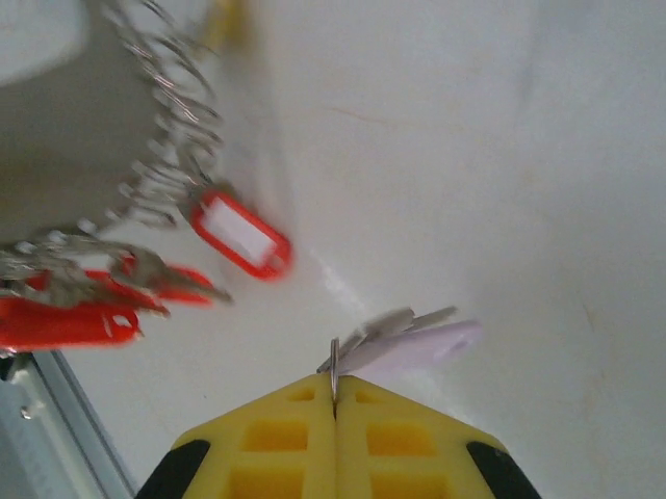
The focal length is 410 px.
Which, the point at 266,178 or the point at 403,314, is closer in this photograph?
the point at 403,314

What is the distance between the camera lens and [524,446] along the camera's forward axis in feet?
0.43

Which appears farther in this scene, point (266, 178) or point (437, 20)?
point (266, 178)

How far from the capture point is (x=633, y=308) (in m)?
0.11

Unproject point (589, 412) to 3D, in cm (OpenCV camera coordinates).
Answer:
(7.8, 4.9, 12.1)

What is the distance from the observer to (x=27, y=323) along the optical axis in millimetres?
125

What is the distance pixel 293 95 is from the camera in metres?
0.17

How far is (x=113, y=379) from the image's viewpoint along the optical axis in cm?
25.5

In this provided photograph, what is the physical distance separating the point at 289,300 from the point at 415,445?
0.11 meters

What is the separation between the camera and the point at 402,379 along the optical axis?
15.2 centimetres

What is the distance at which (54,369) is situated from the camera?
299mm

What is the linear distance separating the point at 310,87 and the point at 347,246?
65mm

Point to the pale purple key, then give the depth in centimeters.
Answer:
(416, 344), 14.3 centimeters

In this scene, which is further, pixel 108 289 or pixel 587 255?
pixel 108 289

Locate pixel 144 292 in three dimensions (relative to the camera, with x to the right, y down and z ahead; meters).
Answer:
(-0.070, 0.016, 0.152)

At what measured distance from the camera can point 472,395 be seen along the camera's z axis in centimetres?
13.9

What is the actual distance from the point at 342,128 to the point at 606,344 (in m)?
0.11

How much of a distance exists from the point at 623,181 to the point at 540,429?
0.08 metres
